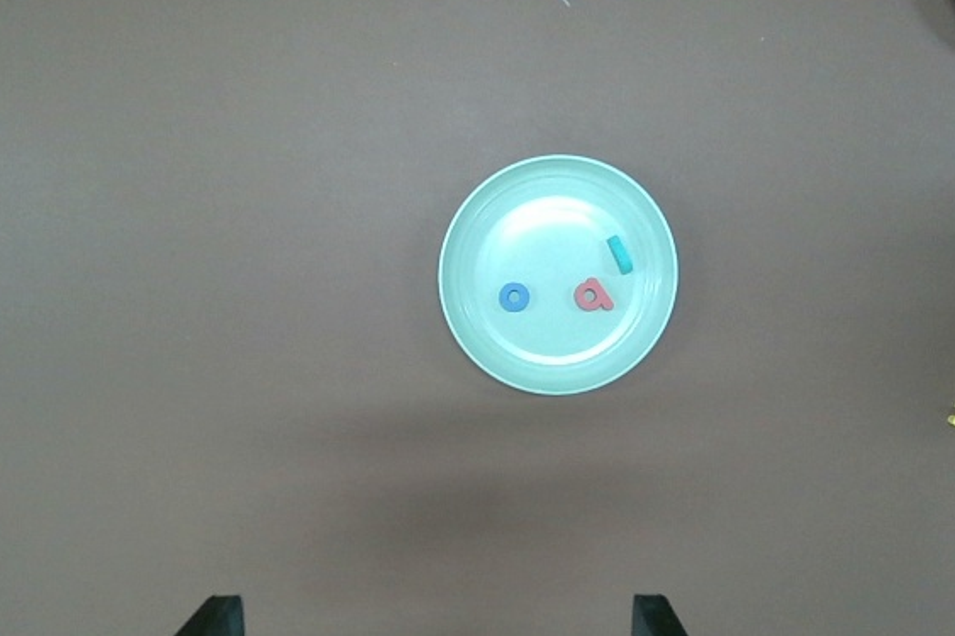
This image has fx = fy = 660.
Sideways distance, fingertips to the round pale mint-green plate at column 553, row 223?
A. 7.0 centimeters to the left
B. 7.0 centimeters to the right
Answer: B
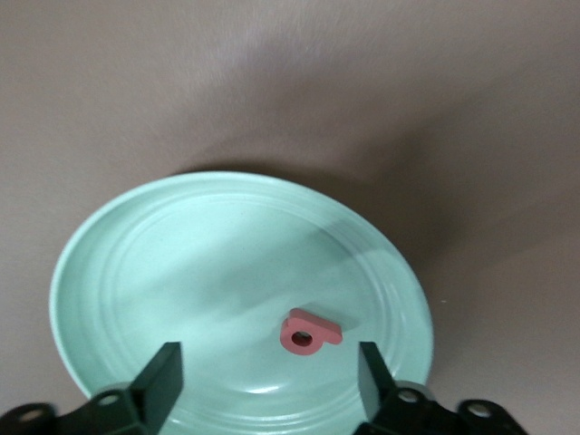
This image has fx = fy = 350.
Sideways distance, fingertips to the round pale mint-green plate at column 200, row 260?
A. 3.9 centimeters to the right
B. 3.9 centimeters to the left
Answer: B
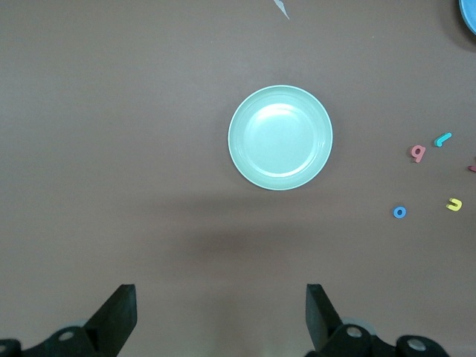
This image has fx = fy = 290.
Sideways distance, fingertips to the round pale mint-green plate at column 280, row 132?
A. 8.7 centimeters to the right
B. 8.7 centimeters to the left
Answer: A
